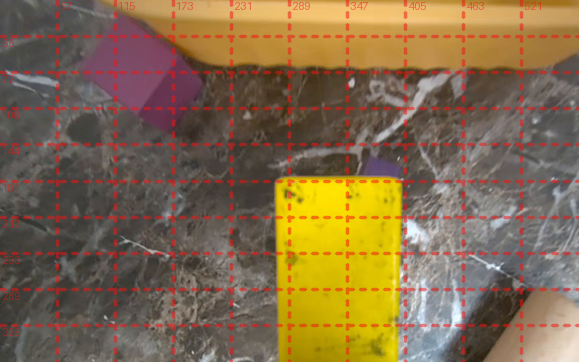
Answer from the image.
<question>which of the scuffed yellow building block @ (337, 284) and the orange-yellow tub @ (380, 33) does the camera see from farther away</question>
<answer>orange-yellow tub</answer>
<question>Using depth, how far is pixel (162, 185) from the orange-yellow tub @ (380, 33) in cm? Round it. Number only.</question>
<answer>12</answer>
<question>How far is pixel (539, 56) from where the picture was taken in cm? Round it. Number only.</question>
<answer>14</answer>
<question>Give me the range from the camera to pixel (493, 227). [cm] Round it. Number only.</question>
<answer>16</answer>
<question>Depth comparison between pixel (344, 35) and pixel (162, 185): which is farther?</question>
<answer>pixel (162, 185)</answer>
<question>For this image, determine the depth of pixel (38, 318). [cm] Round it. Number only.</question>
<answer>18</answer>
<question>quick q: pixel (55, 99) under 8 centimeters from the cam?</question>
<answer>Nope</answer>
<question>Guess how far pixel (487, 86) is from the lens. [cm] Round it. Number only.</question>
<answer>17</answer>
